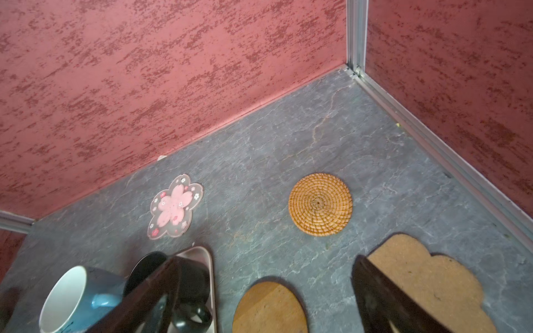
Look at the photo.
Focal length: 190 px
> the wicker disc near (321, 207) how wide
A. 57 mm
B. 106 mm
B
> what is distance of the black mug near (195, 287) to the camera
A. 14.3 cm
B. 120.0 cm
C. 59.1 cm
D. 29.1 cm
D
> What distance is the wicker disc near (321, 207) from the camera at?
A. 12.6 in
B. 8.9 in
A
